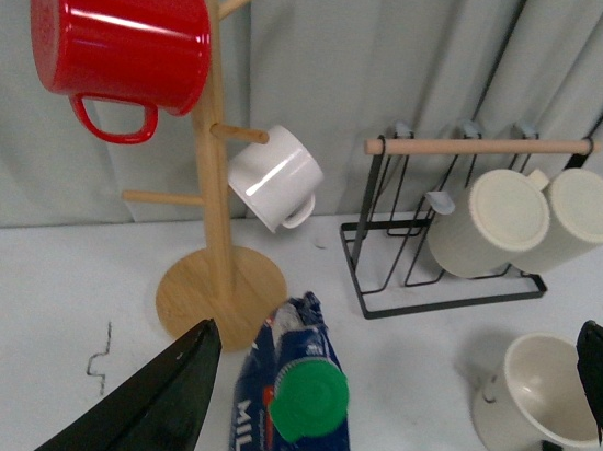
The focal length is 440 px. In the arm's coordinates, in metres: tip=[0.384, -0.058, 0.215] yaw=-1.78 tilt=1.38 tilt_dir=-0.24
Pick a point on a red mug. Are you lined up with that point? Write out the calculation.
Red mug: at (121, 34)
Going straight down, the gripper lands: below the picture
Offset right in the picture ≈ -0.122 m
Offset up in the picture ≈ 0.156 m
Picture right, in the arm's axes = (cos(yaw), sin(yaw)) = (cos(-1.78), sin(-1.78)) = (-0.208, -0.978)
Picture up, in the arm's axes = (-sin(yaw), cos(yaw)) = (0.978, -0.208)
Move = offset right · picture right + offset up · picture up = -0.122 · (-0.208, -0.978) + 0.156 · (0.978, -0.208) = (0.178, 0.087) m
New position = tip + move = (0.384, -0.058) + (0.178, 0.087) = (0.562, 0.029) m
Distance to move = √(0.178² + 0.087²) = 0.198 m
Lined up (within 0.02 m)? 0.198 ≥ 0.02, so no
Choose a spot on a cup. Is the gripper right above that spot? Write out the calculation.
Cup: at (276, 175)
Going straight down, the gripper lands: below the picture
Offset right in the picture ≈ -0.049 m
Offset up in the picture ≈ 0.232 m
Picture right, in the arm's axes = (cos(yaw), sin(yaw)) = (cos(-1.78), sin(-1.78)) = (-0.208, -0.978)
Picture up, in the arm's axes = (-sin(yaw), cos(yaw)) = (0.978, -0.208)
Move = offset right · picture right + offset up · picture up = -0.049 · (-0.208, -0.978) + 0.232 · (0.978, -0.208) = (0.237, 0.000) m
New position = tip + move = (0.384, -0.058) + (0.237, 0.000) = (0.621, -0.058) m
Distance to move = √(0.237² + 0.000²) = 0.237 m
Lined up (within 0.02 m)? 0.237 ≥ 0.02, so no
